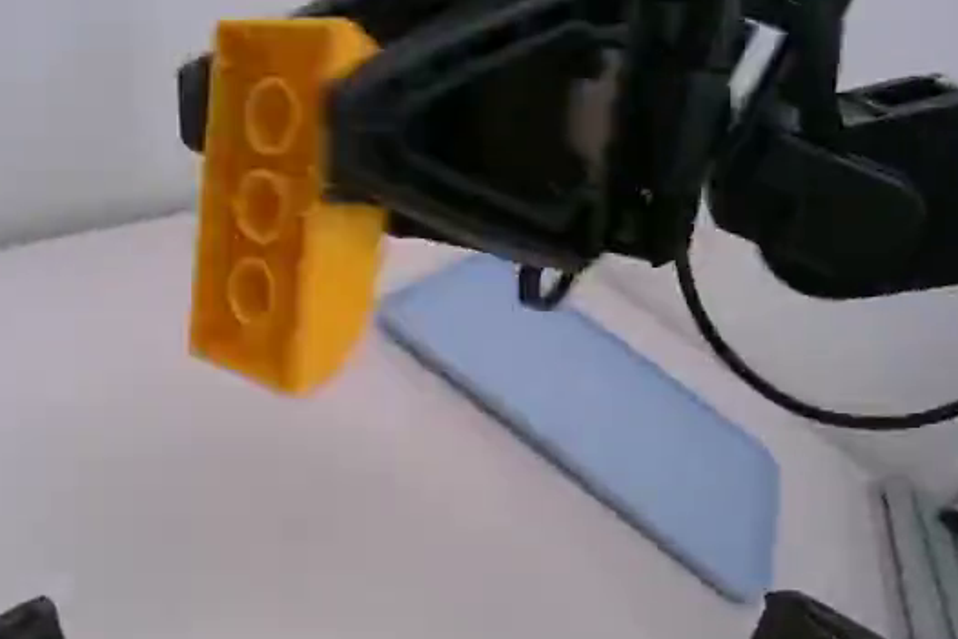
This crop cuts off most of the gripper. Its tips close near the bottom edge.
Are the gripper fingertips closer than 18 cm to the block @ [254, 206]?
Yes.
